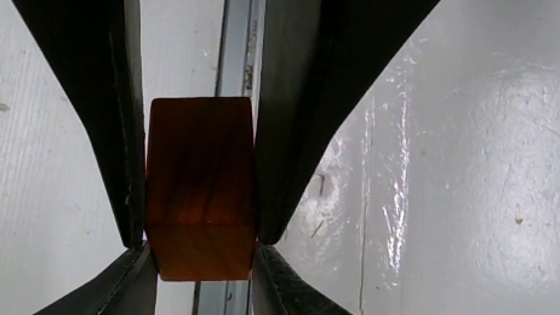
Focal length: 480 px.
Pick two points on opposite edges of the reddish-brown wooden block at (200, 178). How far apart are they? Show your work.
True size ≈ 5.7 cm
Edge pixels: (200, 98), (200, 280)
Apparent size = 280 − 98 = 182 px
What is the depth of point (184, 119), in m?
0.137
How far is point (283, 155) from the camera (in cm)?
10.3
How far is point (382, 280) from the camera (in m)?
0.388
